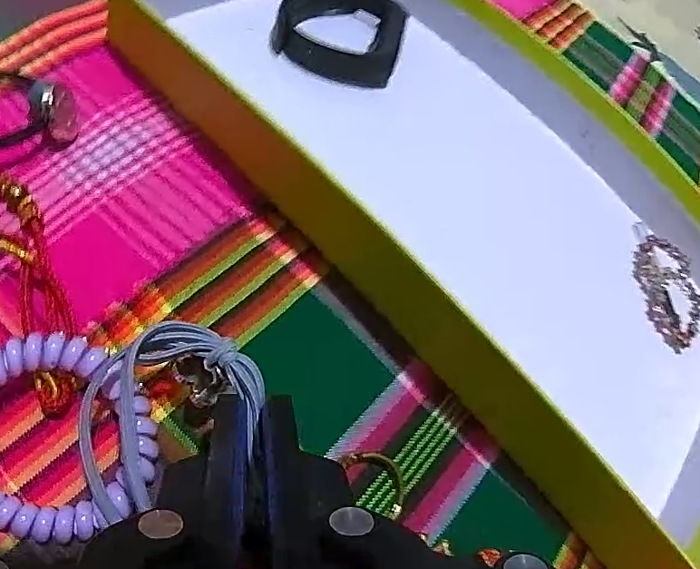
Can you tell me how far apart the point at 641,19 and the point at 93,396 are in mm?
788

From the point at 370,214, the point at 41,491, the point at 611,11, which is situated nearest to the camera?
the point at 41,491

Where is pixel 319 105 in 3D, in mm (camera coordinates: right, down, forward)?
(-10, -68, 206)

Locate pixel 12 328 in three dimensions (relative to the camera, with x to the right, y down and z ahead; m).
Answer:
(-0.091, 0.012, 0.131)

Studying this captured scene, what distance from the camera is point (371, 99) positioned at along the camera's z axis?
218 mm

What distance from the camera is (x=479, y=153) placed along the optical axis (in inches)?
8.76

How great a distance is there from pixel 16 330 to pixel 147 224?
5.1cm

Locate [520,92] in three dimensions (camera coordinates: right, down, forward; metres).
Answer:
(0.085, -0.090, 0.250)

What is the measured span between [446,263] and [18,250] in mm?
135

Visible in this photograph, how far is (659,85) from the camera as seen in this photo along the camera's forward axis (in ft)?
1.085

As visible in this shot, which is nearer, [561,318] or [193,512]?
[193,512]

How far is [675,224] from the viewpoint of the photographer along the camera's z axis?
228 mm

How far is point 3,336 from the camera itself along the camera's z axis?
129 millimetres

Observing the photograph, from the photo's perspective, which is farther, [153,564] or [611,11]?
[611,11]

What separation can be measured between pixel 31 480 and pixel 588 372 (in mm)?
177

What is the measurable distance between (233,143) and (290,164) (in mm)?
28

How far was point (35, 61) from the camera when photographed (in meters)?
0.178

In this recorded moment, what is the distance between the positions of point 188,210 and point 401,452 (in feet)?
0.315

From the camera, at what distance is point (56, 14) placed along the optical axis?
7.64 inches

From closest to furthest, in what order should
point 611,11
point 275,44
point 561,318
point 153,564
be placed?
point 153,564
point 561,318
point 275,44
point 611,11

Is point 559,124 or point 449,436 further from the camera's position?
point 559,124

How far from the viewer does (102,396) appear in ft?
0.422

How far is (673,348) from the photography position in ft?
0.674
